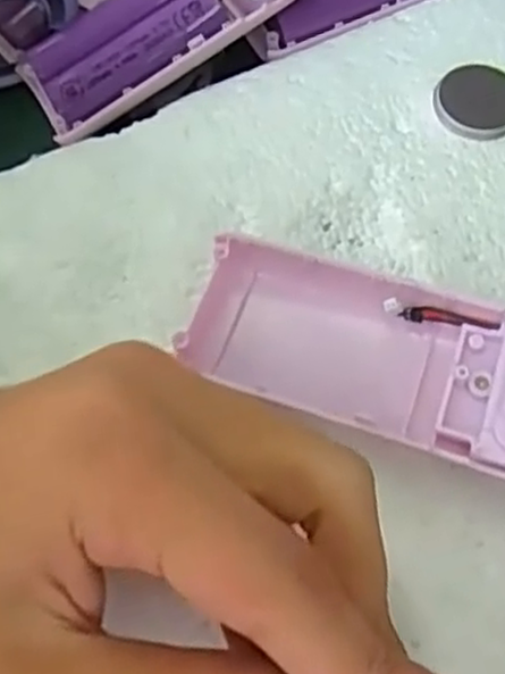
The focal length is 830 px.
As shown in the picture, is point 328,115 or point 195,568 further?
point 328,115

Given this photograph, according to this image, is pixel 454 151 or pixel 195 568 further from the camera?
pixel 454 151

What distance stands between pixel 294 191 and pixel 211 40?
0.060 meters

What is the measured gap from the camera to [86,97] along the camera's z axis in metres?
0.274

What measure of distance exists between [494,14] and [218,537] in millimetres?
226

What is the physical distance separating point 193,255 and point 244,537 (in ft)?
0.403

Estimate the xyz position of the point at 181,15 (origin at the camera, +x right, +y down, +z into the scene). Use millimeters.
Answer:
(-24, -107, 266)

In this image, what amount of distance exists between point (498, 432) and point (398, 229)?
0.273ft

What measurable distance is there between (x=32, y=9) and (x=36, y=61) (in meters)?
0.018

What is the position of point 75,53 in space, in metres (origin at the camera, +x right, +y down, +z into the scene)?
(-0.061, -0.098, 0.280)

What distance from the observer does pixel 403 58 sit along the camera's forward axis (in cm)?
27.9

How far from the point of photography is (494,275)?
0.250 m

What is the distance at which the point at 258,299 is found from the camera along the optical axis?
0.778 ft

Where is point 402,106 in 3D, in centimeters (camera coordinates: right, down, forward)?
(5.2, -7.9, 27.4)

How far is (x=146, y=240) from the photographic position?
0.859ft

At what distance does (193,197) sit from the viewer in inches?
10.48

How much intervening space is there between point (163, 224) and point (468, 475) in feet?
0.388

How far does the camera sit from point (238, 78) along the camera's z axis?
285mm

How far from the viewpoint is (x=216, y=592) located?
15.6 centimetres

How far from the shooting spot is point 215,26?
269 mm
